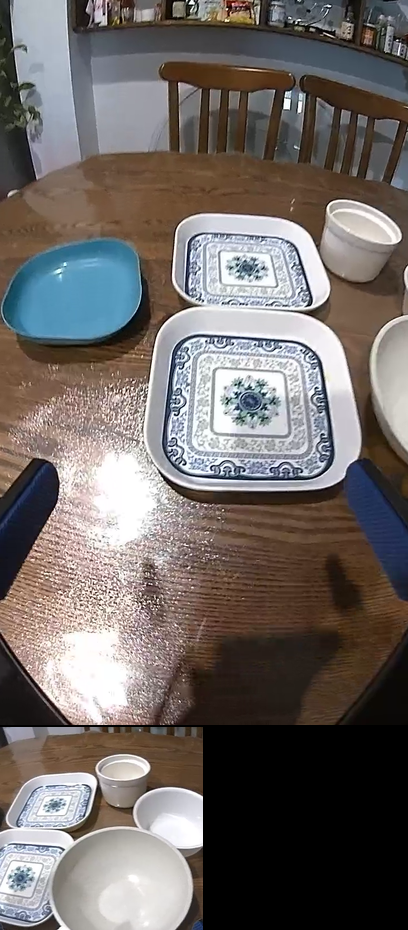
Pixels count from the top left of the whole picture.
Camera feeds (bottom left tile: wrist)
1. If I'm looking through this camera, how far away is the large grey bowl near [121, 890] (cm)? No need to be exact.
Depth: 26cm.
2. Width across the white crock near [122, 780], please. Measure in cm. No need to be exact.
Close to 7cm.
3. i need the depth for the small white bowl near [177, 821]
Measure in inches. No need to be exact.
About 12in.
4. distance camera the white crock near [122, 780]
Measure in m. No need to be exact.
Roughly 0.30m from the viewpoint.
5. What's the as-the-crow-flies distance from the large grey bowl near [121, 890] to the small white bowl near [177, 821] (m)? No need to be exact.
approx 0.14m
